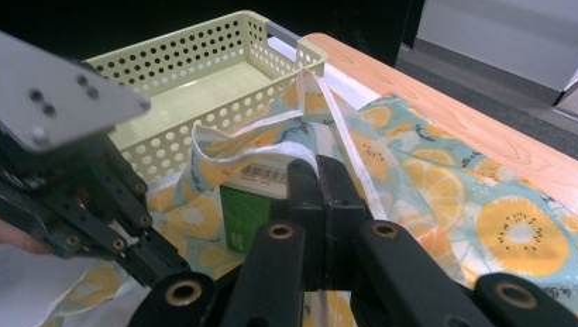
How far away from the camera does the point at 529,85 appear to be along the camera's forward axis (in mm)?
1364

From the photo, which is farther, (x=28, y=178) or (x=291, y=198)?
(x=28, y=178)

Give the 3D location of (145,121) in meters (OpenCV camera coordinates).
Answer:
(-0.202, -0.059, 0.431)

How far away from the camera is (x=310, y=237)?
81mm

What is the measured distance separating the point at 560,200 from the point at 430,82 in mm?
1346

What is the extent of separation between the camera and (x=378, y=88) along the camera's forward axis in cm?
48.4

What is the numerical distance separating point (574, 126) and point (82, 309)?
5.527ft

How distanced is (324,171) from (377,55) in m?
1.516

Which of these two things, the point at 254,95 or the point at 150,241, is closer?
the point at 150,241

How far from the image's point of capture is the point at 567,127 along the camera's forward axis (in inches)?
48.95

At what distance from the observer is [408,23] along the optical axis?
5.650ft

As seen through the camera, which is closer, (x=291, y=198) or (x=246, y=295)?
(x=246, y=295)

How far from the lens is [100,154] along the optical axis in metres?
0.188

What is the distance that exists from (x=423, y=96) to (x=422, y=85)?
0.032 metres

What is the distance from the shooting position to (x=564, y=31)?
1197 millimetres

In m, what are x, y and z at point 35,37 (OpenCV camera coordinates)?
(-0.544, -0.272, 0.649)

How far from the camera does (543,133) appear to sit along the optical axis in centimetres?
123.2

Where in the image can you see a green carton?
(248, 207)
